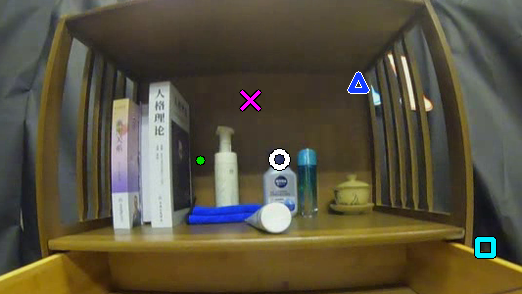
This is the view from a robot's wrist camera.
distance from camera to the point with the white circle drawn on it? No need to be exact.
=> 23 inches
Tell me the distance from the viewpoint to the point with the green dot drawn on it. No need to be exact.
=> 27 inches
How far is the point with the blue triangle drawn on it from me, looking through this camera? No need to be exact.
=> 29 inches
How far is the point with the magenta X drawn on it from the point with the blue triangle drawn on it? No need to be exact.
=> 10 inches
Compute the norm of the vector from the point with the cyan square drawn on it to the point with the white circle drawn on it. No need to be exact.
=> 35 inches
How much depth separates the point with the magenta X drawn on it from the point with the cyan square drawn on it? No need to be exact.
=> 6 inches
